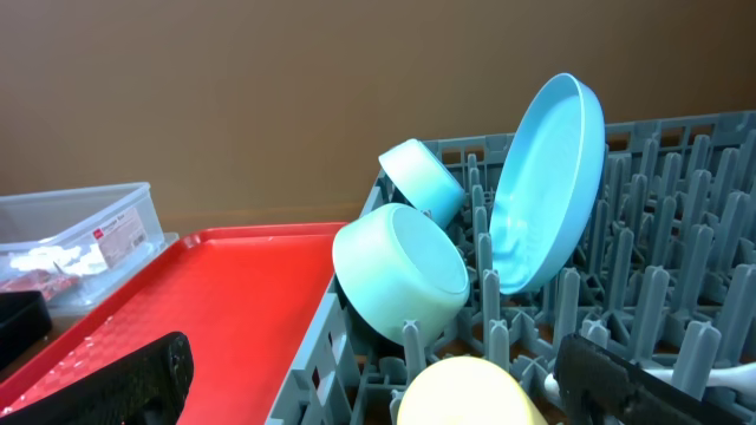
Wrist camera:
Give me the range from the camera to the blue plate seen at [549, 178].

Its depth is about 34.2 cm.

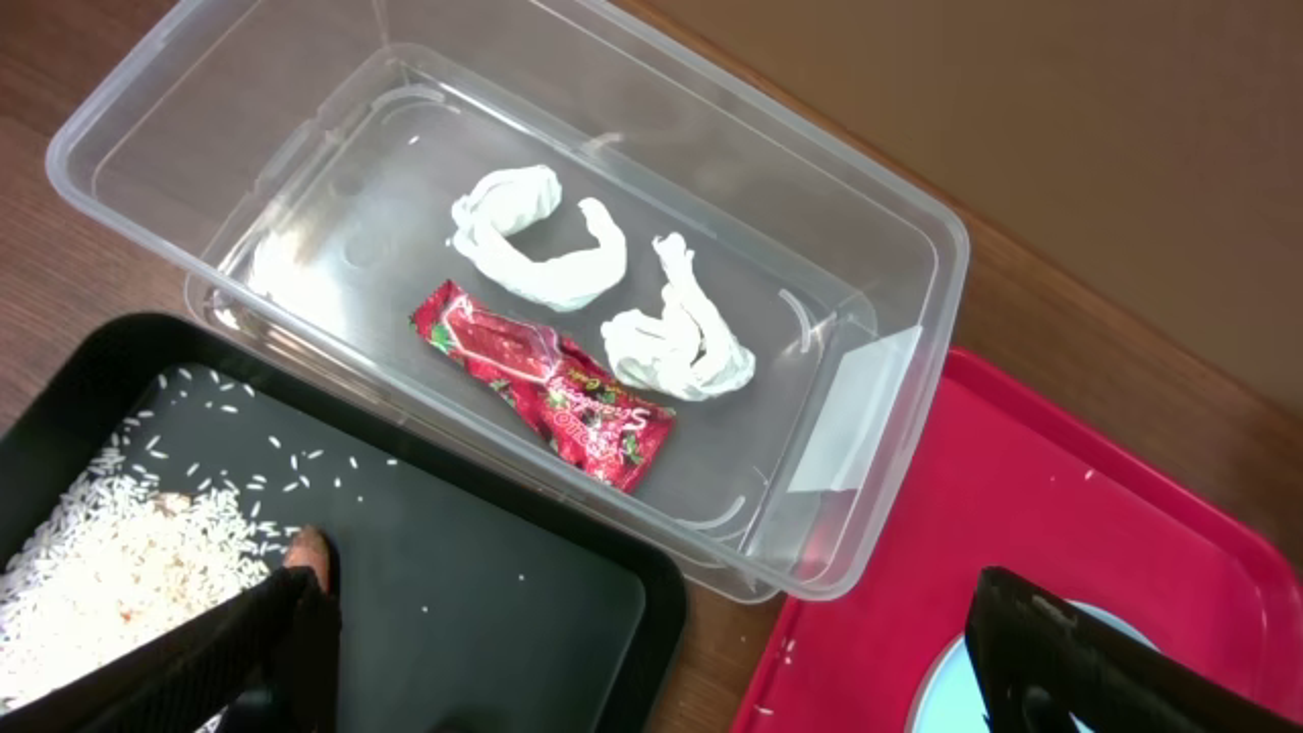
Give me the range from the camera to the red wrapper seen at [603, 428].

Its depth is about 32.2 cm.

